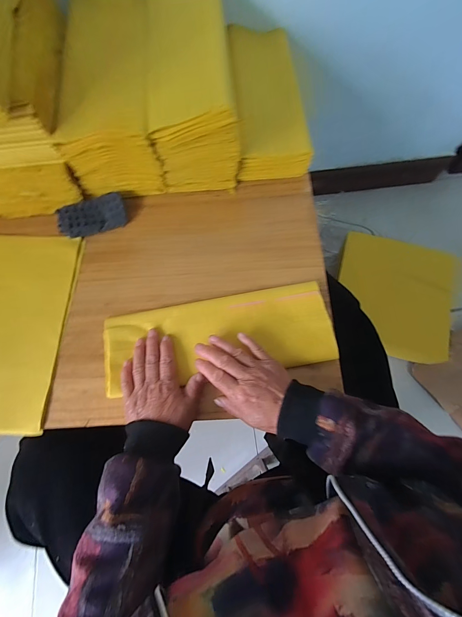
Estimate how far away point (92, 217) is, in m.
0.468
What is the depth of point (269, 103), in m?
0.489
